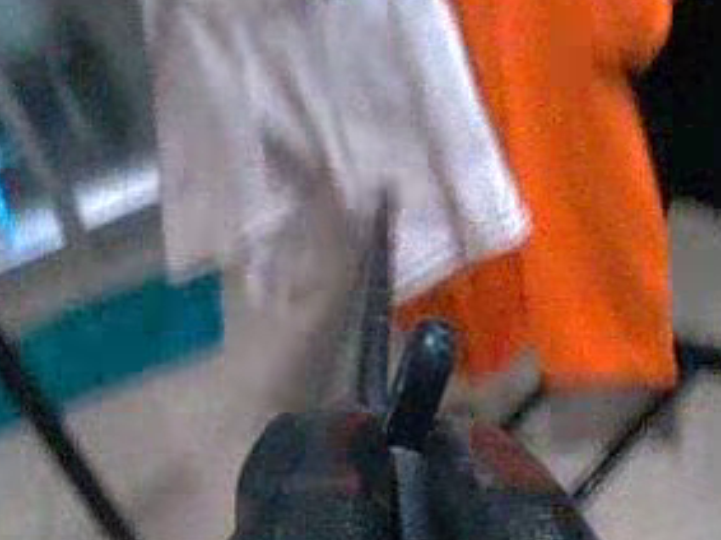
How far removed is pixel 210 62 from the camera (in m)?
0.82

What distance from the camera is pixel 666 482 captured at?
3.483 feet

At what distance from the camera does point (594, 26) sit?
842 millimetres

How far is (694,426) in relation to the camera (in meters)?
1.12

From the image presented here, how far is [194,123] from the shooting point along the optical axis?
0.84 m

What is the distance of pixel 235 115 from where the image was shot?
0.83 metres

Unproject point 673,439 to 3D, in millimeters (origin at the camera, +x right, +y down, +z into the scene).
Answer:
(335, 183, 1113)

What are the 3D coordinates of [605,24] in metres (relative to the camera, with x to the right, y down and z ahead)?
(0.189, -0.189, 0.835)

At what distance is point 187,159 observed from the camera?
33.78 inches

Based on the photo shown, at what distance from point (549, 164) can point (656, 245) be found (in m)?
0.12

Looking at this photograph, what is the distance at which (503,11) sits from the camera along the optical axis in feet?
2.86

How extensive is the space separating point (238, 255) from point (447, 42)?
27.6 cm

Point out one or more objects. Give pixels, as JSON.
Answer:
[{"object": "thin black hanger", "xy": [378, 306]}]
